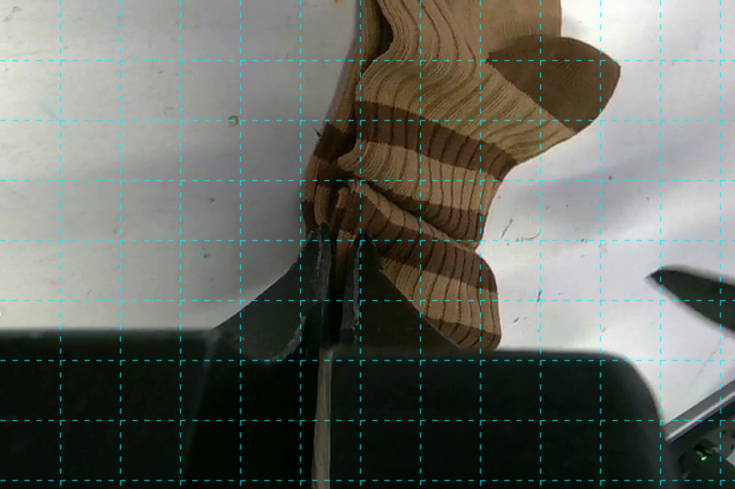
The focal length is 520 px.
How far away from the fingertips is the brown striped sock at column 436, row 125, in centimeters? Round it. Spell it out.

Four centimetres

